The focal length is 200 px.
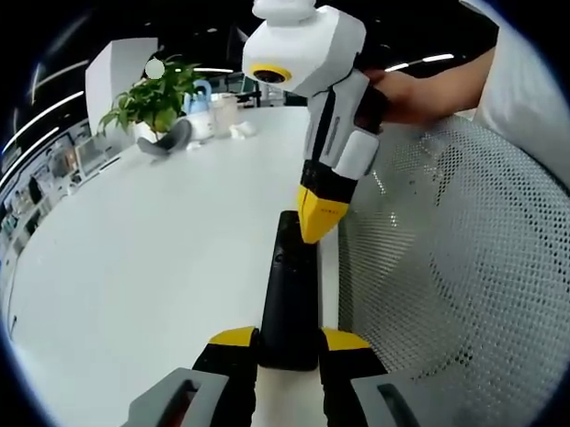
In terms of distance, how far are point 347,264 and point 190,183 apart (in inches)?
10.91

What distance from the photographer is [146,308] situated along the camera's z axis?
12.5 centimetres

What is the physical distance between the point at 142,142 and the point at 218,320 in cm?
51.0

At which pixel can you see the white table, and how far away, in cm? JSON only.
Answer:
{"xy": [153, 263], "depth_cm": 16.7}

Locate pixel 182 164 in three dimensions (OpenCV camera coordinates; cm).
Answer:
(-23.2, -11.5, 39.0)

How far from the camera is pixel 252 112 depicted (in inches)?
40.63

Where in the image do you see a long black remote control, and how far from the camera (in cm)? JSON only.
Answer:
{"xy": [286, 288], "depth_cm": 13.3}

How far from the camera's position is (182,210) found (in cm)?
24.1

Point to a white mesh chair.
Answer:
(455, 271)

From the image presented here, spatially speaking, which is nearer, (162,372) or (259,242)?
(162,372)

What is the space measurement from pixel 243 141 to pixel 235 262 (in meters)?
0.397

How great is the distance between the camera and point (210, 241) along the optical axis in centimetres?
19.1

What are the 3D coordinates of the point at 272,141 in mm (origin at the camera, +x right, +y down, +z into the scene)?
(-32, -181, 468)

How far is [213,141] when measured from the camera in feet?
1.690

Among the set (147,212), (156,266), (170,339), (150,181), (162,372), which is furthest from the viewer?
(150,181)

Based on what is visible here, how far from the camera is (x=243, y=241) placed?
19.0cm

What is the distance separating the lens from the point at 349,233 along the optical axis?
208 mm

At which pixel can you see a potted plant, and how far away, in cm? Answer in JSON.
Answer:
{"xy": [153, 97], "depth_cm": 40.1}

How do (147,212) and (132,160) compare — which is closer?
(147,212)

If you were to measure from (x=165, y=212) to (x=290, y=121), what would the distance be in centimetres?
61.9

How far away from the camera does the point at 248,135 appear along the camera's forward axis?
51.2 centimetres
